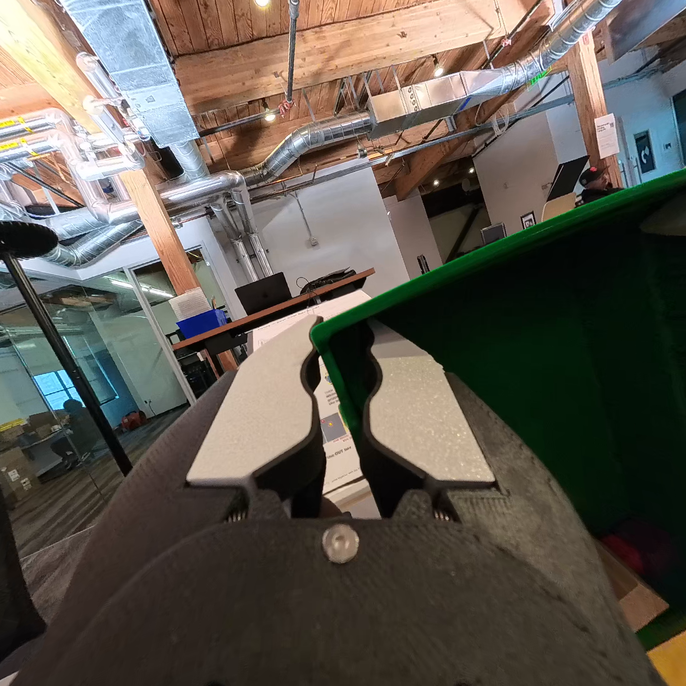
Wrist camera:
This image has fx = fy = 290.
**Question:** I'd like the distance from the camera to the spot at pixel (7, 387). [cm] Just the number.
**Answer:** 436

**Question:** which is deeper the spot at pixel (550, 250) or the spot at pixel (392, 257)
**Answer:** spot at pixel (392, 257)

**Question:** Determine whether the spot at pixel (3, 161) is positioned farther from the camera than the spot at pixel (499, 339). Yes or no?
**Answer:** Yes

**Question:** Quick sanity check: the spot at pixel (286, 215) more than 320 cm out from the camera? Yes or no?
**Answer:** Yes

**Question:** Looking at this photo, what's the depth of the spot at pixel (1, 297)? [cm] Just the number.
**Answer:** 245

